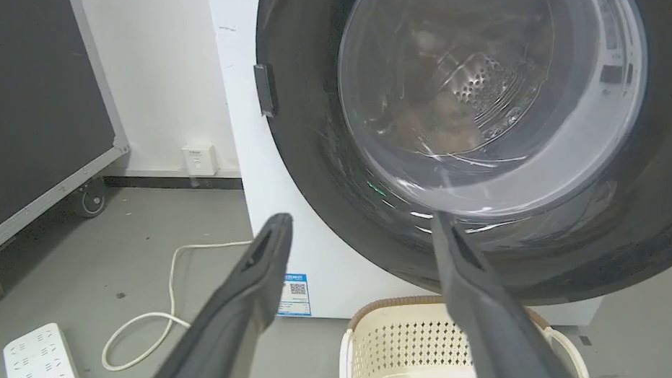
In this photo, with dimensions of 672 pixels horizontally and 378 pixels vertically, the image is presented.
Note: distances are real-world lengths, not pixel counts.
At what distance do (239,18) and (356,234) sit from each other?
31.5 centimetres

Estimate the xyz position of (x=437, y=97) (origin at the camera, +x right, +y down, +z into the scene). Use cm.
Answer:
(14.2, -12.9, 49.1)

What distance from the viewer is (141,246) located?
3.264 ft

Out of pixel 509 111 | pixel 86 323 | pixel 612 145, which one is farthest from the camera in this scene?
pixel 86 323

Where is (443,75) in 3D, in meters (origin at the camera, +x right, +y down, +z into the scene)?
(0.146, -0.155, 0.475)

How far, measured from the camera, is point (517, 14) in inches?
16.50

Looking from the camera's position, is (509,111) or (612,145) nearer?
(612,145)

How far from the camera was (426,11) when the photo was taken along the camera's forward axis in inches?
17.06

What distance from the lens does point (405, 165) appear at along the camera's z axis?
1.739 feet

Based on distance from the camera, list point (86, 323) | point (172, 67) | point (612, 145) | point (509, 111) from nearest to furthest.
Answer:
1. point (612, 145)
2. point (509, 111)
3. point (86, 323)
4. point (172, 67)

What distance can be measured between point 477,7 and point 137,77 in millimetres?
1022

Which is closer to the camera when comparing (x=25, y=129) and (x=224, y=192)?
(x=25, y=129)

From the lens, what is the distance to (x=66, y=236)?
1062 mm

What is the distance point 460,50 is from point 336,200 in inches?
10.36

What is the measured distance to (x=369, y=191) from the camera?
1.652ft

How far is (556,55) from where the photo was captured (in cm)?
42.7

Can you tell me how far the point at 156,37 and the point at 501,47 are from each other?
37.41 inches

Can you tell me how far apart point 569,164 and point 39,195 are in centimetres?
112.9

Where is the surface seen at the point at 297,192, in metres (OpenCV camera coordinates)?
(-0.059, 0.006, 0.545)

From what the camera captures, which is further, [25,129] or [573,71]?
[25,129]

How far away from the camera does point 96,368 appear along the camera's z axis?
665mm

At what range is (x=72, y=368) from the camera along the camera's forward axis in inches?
25.15

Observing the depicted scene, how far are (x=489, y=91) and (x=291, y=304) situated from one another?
50.2 centimetres
